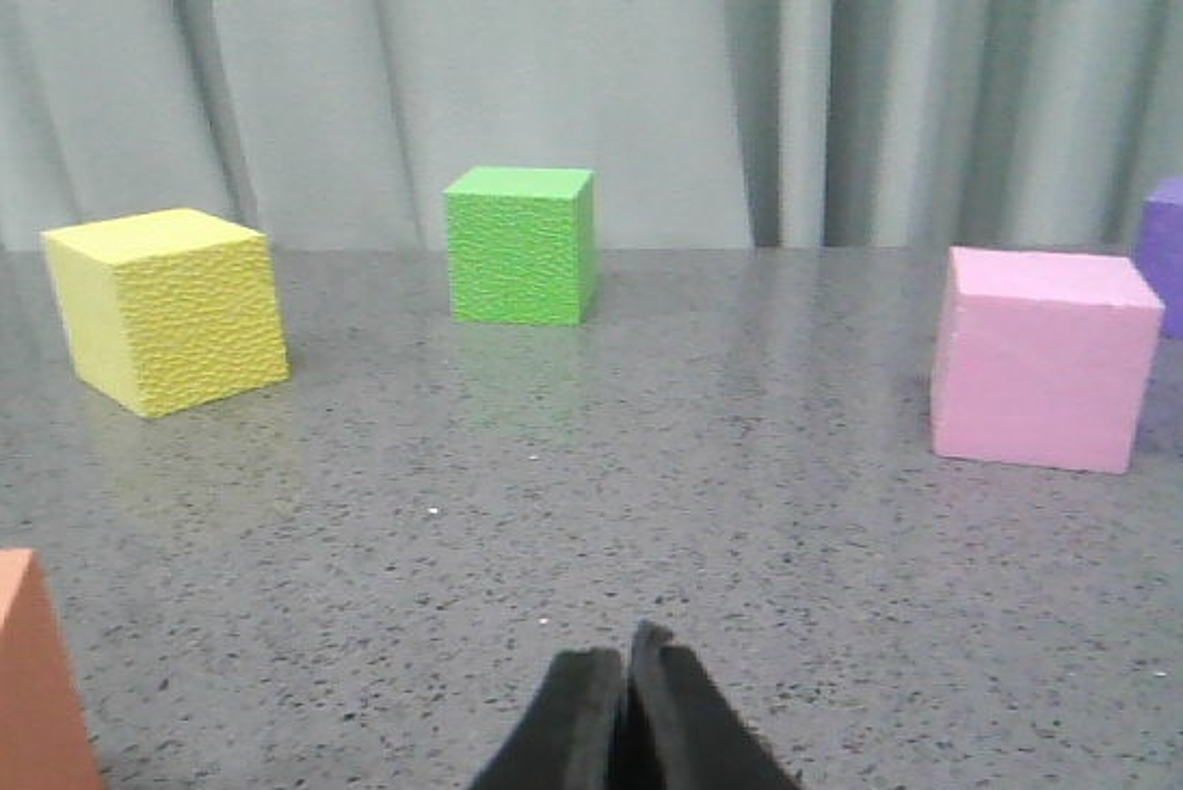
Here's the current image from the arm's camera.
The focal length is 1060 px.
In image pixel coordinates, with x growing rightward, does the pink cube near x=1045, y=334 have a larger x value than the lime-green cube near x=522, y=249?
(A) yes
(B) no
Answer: A
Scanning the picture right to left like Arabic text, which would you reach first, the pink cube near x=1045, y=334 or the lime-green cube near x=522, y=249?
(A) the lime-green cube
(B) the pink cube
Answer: B
